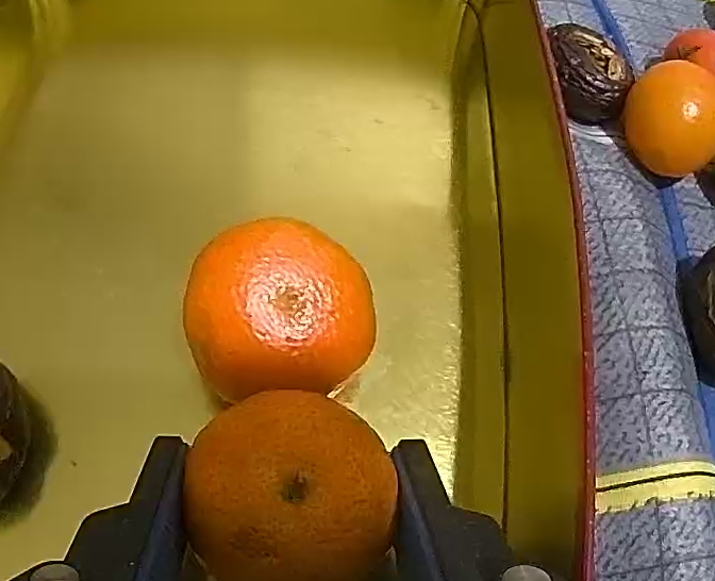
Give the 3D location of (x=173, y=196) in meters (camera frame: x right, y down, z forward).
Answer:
(-0.050, -0.026, 0.172)

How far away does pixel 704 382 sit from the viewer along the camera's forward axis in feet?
0.535

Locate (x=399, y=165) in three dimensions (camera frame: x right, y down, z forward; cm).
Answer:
(1.2, -3.6, 18.5)

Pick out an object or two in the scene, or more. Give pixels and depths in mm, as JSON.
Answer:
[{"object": "orange mandarin", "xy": [288, 494], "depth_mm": 97}, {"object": "small orange fruit", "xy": [675, 119], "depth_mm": 175}, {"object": "gold tin", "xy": [538, 160], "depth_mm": 145}]

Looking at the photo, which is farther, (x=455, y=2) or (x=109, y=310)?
(x=455, y=2)

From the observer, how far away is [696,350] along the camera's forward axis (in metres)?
0.164

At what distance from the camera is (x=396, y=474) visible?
0.356 ft

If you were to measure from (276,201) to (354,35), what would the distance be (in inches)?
2.89

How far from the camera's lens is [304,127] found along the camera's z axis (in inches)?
7.38

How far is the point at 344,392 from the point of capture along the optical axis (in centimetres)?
15.2

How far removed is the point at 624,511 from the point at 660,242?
0.268 ft

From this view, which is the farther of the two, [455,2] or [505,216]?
[455,2]

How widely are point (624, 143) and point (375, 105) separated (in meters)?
0.081

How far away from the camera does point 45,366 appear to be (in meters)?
0.145

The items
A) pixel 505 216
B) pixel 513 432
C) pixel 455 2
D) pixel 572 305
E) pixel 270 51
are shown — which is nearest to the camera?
pixel 572 305

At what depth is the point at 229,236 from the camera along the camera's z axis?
13.2 cm

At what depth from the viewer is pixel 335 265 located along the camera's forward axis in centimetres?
13.1

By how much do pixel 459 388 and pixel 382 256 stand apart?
0.040 meters
